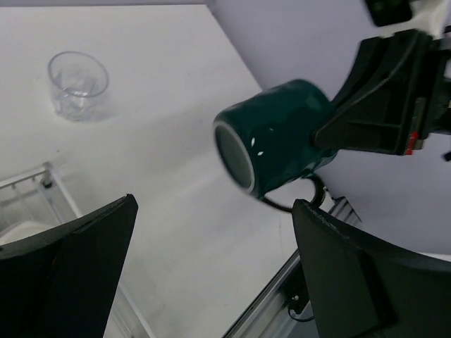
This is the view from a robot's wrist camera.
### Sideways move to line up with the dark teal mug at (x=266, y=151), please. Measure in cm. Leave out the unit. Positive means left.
-3.8

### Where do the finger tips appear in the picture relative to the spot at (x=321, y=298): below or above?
above

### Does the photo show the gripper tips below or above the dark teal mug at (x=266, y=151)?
below

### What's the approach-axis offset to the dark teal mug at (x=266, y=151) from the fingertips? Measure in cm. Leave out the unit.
6.9

